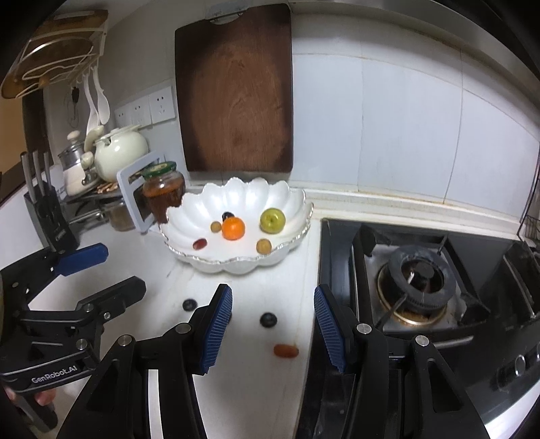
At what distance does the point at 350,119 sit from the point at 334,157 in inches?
3.75

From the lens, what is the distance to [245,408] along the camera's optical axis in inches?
6.50

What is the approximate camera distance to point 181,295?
300mm

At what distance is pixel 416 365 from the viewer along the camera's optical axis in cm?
4.6

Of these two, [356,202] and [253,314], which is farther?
[356,202]

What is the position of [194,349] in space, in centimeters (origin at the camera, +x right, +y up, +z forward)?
(-2.9, -4.4, 6.6)

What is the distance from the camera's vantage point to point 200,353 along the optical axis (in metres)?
0.064

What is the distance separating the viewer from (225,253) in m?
0.366

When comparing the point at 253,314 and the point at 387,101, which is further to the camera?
the point at 387,101

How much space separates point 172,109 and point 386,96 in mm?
498

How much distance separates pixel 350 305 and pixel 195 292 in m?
0.234

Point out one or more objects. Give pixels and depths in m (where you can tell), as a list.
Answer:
- desk (246, 382): 0.192 m
- bowl (216, 216)
- dark berry (268, 319): 0.251 m

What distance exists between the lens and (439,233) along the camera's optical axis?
37.7 centimetres

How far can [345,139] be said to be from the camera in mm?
395

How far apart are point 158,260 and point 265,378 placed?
30.1 cm

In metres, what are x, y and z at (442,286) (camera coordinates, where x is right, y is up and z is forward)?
(0.244, -0.078, 0.216)

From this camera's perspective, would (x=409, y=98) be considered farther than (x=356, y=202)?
No

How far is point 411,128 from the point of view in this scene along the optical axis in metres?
0.336
